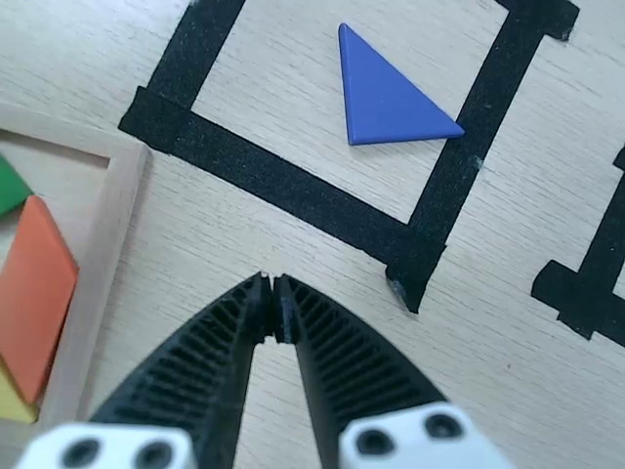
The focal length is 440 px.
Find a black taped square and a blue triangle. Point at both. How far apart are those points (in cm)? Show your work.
Black taped square: pixel (284, 186), depth ≈ 18.0 cm
Blue triangle: pixel (387, 97), depth ≈ 17.7 cm
Gap in the image plane ≈ 5.4 cm
Depth gap = 18.0 − 17.7 = 0.3 cm
Total distance = √(gap in the image plane² + depth gap²) = √(5.4² + 0.3²) = 5.4 cm
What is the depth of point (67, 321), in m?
0.171
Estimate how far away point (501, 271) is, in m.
0.190
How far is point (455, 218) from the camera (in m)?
0.188
